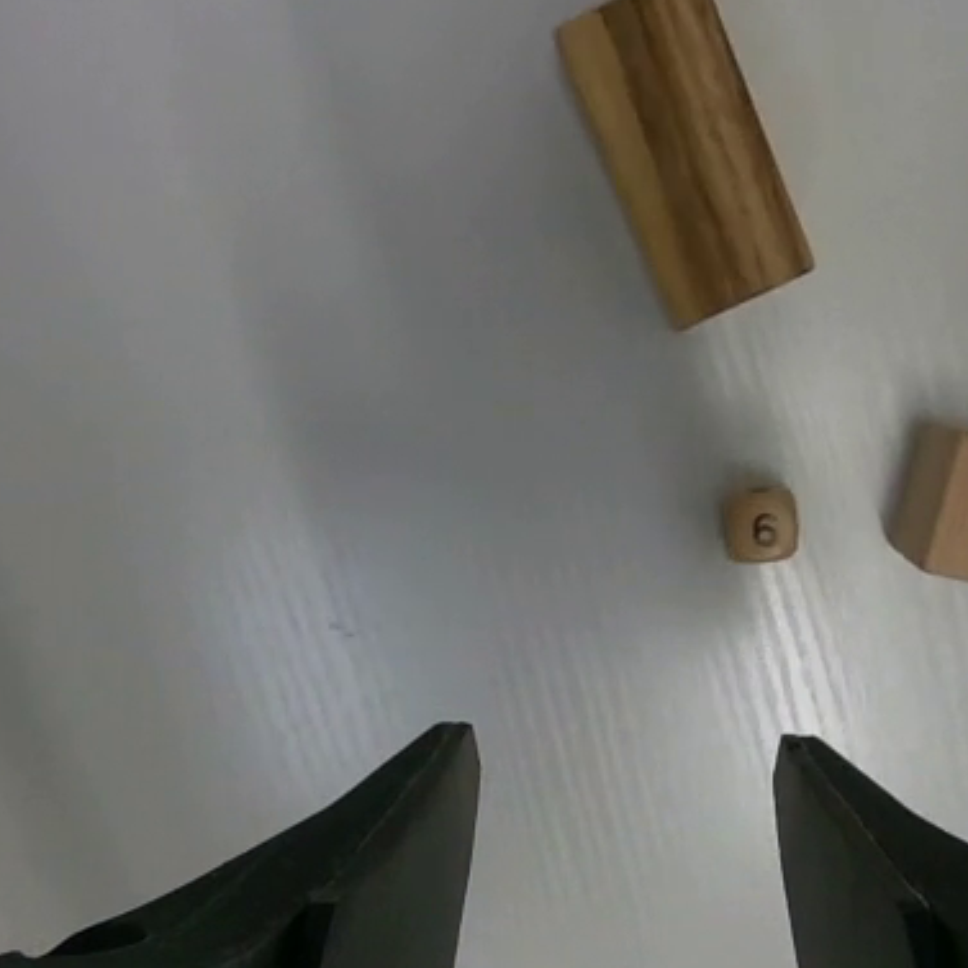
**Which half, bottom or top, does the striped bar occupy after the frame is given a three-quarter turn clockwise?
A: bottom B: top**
B

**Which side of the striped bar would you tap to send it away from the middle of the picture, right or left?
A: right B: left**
B

